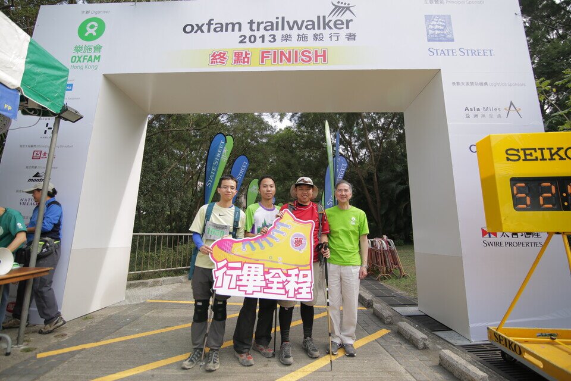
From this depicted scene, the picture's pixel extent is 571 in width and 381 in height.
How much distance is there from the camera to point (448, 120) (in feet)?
13.1

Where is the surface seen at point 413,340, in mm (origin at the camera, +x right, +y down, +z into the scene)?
(1532, 1795, 3391)

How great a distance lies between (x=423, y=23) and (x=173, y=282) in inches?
295

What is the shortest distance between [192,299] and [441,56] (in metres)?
6.00

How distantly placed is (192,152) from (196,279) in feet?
42.3

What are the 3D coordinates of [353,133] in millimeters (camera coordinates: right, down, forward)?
(4367, -3681, 18188)

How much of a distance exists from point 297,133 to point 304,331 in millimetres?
16930

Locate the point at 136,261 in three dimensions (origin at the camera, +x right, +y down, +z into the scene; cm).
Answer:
(-355, 169, 676)

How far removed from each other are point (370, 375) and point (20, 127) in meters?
5.84

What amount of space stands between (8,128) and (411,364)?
5.80m

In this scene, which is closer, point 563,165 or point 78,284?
point 563,165

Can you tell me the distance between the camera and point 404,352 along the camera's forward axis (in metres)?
3.23

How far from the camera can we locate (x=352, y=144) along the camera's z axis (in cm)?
1875

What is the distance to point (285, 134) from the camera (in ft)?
64.1

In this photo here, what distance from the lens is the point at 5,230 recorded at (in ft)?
11.4

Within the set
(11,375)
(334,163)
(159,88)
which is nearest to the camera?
(11,375)

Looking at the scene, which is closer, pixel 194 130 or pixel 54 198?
pixel 54 198

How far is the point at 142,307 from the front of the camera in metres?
4.91

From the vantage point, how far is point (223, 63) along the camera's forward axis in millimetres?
4441

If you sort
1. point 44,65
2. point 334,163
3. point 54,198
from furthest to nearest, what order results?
point 334,163 > point 54,198 > point 44,65

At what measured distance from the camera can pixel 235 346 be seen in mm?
3047

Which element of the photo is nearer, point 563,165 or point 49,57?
point 563,165

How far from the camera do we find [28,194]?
13.8ft
